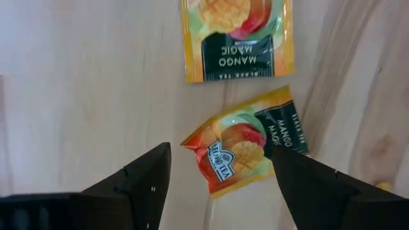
Prompt: What's the fingertip-to-target distance if the target is the sachet seen at (x=246, y=148)? Report lengths in centimetres. No need to be exact. Digits only.
Response: 3

